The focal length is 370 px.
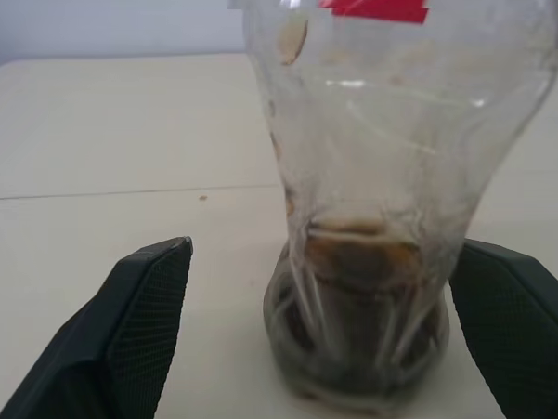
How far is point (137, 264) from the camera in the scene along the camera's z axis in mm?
75

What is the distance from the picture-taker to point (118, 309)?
2.50 inches

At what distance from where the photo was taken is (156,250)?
0.084 metres

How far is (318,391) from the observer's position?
9.7 cm

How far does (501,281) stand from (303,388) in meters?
0.063

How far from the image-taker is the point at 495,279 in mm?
75

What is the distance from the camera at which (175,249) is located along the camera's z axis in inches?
3.49

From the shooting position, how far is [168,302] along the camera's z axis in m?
0.081

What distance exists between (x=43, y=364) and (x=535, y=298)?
84mm

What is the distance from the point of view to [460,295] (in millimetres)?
88

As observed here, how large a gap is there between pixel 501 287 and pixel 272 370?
0.233 feet

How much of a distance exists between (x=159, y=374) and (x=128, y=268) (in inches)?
0.88

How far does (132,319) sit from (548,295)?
0.074 metres

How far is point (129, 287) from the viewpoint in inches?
2.70

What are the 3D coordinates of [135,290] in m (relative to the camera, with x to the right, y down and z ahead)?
(-0.027, 0.015, 0.068)

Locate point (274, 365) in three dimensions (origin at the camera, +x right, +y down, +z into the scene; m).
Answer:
(-0.002, 0.049, 0.115)

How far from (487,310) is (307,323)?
43 millimetres

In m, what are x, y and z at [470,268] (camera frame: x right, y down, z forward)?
(0.045, 0.014, 0.085)
